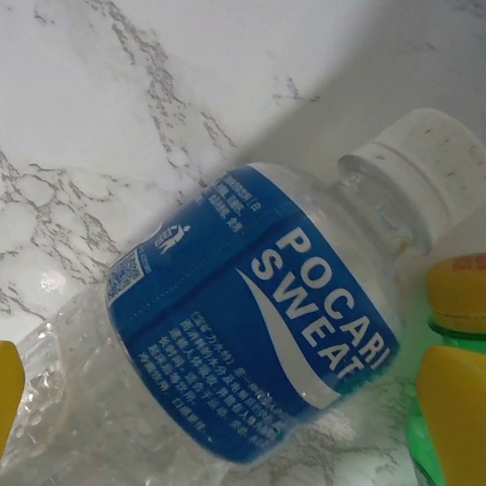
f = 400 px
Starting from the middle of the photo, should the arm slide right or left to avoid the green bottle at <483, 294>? Left.
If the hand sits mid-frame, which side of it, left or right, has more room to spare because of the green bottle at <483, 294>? Left.
